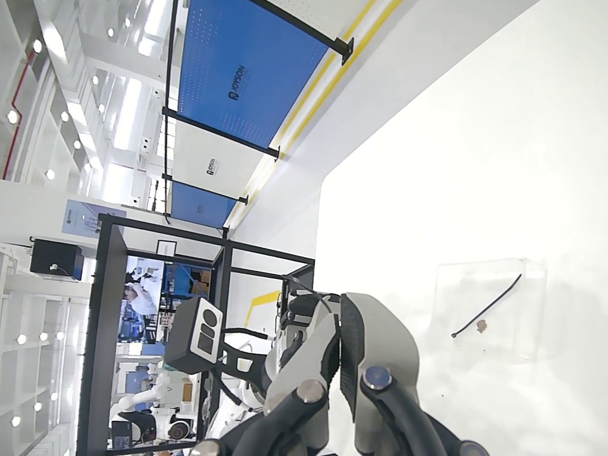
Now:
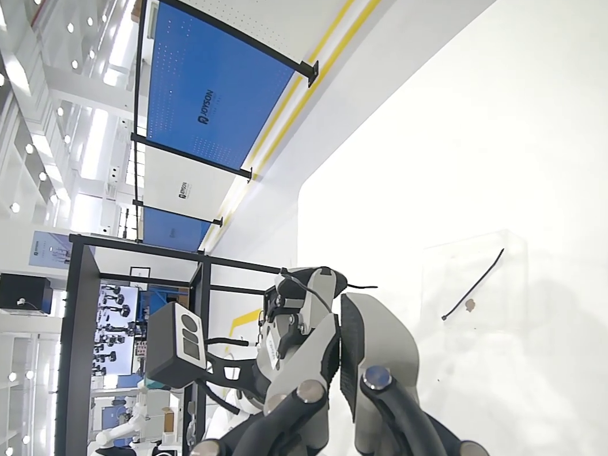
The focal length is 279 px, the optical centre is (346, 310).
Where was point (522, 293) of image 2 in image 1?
[537, 323]
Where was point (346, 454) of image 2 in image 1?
[347, 451]
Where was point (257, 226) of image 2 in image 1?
[281, 206]
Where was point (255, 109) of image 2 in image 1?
[285, 86]
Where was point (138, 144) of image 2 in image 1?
[168, 118]
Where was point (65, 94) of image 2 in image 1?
[101, 62]
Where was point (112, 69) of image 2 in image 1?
[147, 38]
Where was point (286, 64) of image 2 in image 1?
[320, 41]
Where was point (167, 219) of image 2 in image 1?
[194, 194]
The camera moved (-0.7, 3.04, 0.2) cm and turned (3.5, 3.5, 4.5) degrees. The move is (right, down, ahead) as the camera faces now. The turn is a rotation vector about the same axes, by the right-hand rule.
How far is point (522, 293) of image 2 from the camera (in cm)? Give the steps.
Match in image 1: (537, 323)
Lens distortion: too large to triangulate
Depth by eye ≈ 26.6 cm
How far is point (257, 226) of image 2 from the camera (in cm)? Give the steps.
Match in image 1: (281, 206)
Lens distortion: small
Corrected for the turn = (281, 206) rotated by (-3.5, -3.5, -4.5) degrees = (257, 229)
Shift in y = 229 - 226 = 3 px, too small to triangulate
Depth by eye ≈ 289.3 cm
